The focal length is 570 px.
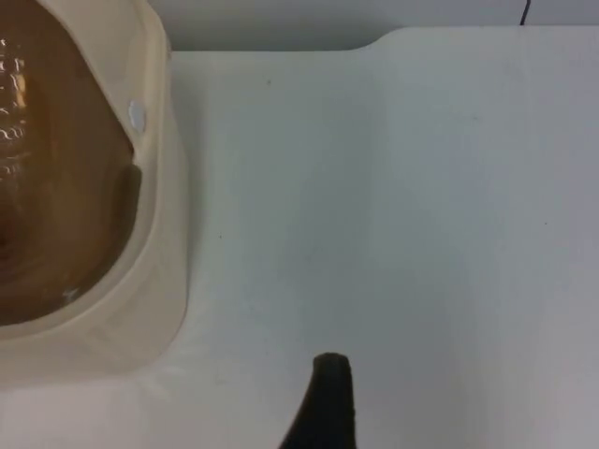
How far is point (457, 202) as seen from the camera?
45.1cm

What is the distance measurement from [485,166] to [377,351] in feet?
0.589

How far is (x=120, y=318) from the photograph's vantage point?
0.995ft

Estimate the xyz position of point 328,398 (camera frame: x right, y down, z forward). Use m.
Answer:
(0.005, 0.027, 0.097)

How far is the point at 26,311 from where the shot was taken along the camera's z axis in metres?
0.280

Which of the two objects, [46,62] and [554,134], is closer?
[46,62]

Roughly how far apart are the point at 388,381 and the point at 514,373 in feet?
0.273

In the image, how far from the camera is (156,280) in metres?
0.345

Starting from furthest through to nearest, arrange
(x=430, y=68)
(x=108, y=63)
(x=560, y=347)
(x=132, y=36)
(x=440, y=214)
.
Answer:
(x=430, y=68) → (x=440, y=214) → (x=560, y=347) → (x=132, y=36) → (x=108, y=63)

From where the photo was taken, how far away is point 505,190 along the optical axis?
1.481 feet

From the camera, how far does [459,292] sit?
416mm

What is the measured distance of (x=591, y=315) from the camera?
0.399m

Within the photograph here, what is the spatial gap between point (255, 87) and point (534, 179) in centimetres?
25.5

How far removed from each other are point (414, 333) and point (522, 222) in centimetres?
12.4

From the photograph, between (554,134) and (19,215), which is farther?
(554,134)

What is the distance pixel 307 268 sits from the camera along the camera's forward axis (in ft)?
1.429

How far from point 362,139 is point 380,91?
56 millimetres

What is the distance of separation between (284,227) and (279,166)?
60 mm

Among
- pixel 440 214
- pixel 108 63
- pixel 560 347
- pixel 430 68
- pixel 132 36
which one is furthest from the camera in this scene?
pixel 430 68

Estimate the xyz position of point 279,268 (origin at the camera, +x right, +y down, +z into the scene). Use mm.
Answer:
(-15, 22, 438)

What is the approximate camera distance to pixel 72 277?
28.7 cm

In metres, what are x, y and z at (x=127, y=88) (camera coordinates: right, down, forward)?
(-0.095, -0.086, 0.321)

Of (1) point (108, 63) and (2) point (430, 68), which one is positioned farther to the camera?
(2) point (430, 68)
